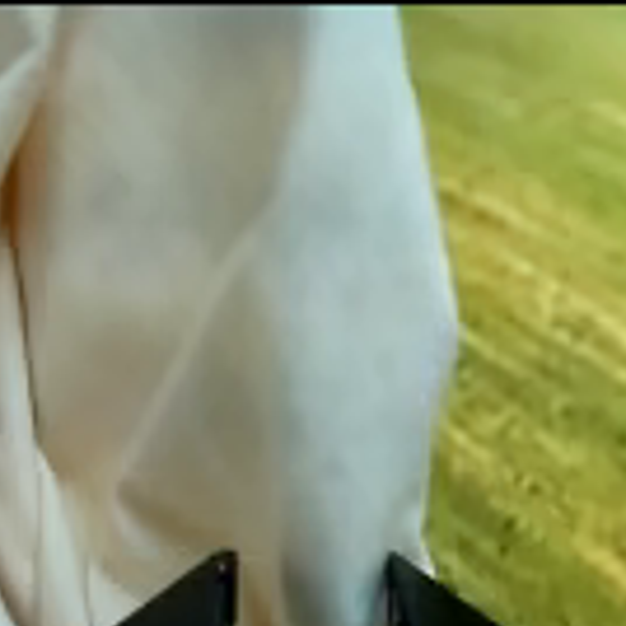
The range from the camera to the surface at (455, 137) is 188 millimetres.
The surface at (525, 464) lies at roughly 180 millimetres from the camera.
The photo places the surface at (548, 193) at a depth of 177 millimetres.
